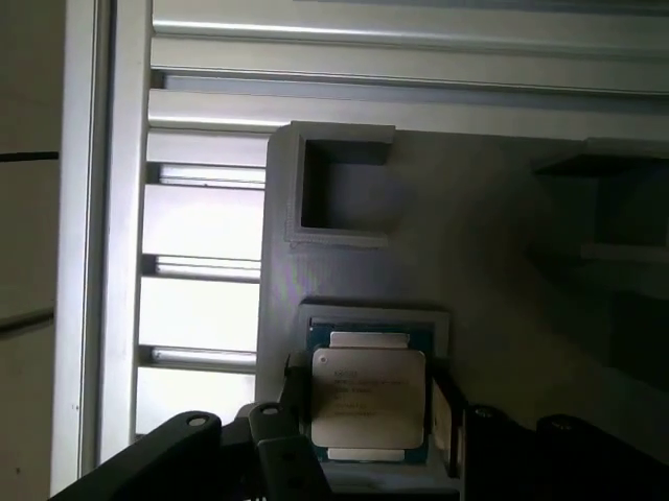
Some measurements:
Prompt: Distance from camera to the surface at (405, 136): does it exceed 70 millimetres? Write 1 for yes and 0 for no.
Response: 1

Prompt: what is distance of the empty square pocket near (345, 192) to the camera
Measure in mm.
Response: Roughly 167 millimetres from the viewpoint.

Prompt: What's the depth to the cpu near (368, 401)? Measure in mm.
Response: It's 153 millimetres away.

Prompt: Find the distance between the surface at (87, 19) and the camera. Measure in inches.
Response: Close to 7 inches.

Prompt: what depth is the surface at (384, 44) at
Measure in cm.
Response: It's about 17 centimetres away.

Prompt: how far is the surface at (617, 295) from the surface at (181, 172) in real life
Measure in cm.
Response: approx 19 centimetres

